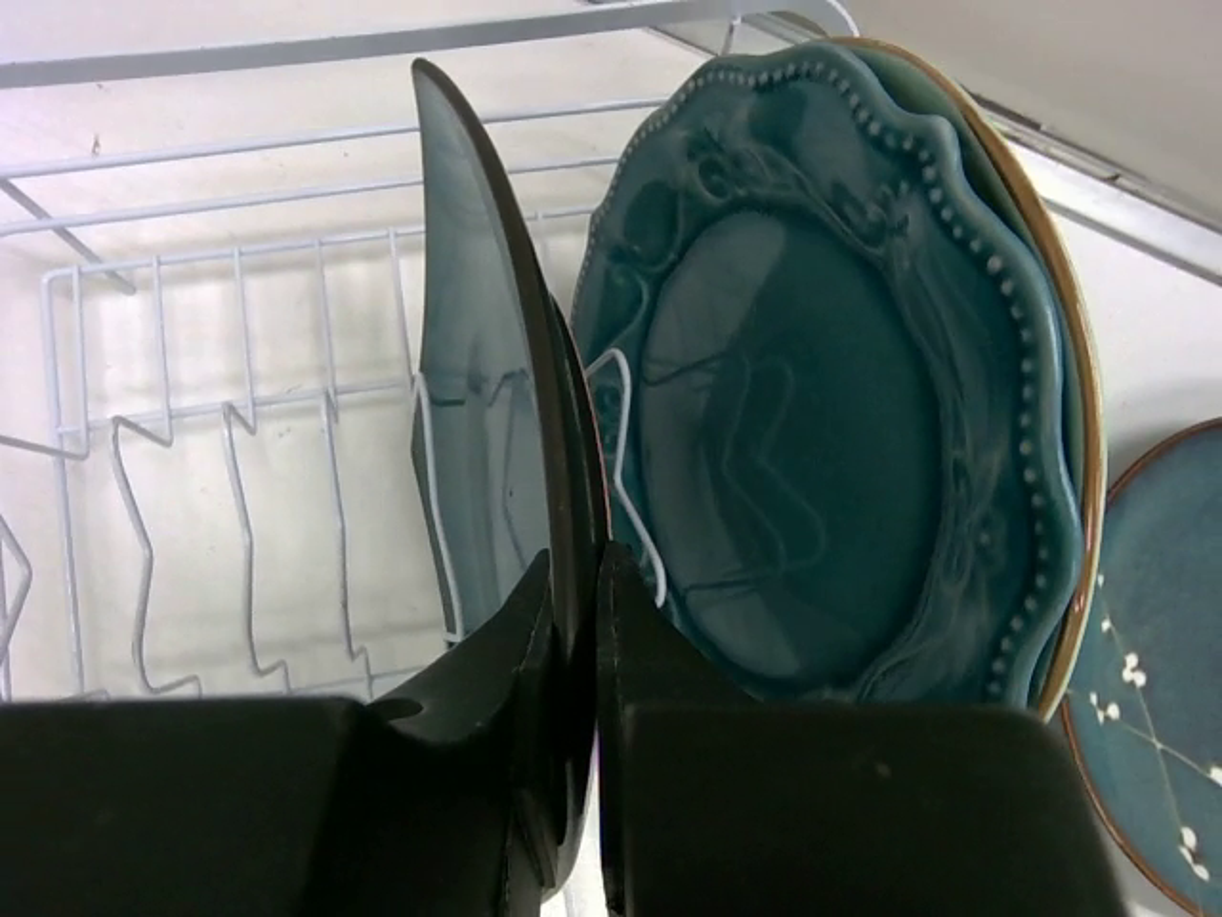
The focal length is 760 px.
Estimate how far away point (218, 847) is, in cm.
3.0
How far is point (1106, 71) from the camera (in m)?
0.331
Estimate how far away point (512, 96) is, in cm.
33.6
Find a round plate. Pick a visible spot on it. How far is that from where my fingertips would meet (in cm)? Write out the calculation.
Where the fingertips would meet: at (588, 561), depth ~ 14.9 cm
Round plate: at (1138, 711), depth ~ 32.0 cm
Forward = object depth - fingertip depth = 32.0 - 14.9 = 17.1 cm
Right of the fingertips ~ 23.0 cm
Down from the fingertips ~ 8.7 cm
Distance = sqrt(forward**2 + right**2 + down**2) = sqrt(17.1**2 + 23.0**2 + 8.7**2) = 30.0 cm
